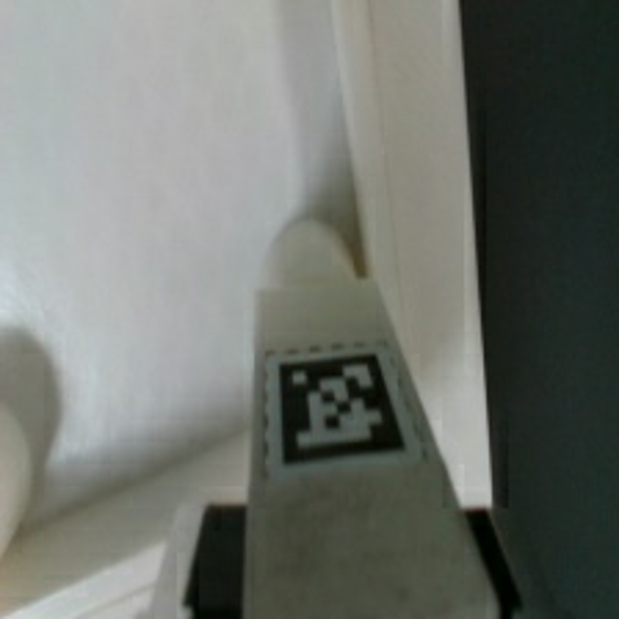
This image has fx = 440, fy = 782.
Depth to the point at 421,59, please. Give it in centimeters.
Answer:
10.5 cm.
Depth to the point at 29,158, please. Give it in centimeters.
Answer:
12.7 cm.
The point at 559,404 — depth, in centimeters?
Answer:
16.3 cm.
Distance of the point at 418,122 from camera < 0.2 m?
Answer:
Yep.
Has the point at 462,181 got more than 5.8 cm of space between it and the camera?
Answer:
Yep.
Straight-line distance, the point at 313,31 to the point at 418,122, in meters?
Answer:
0.037 m.
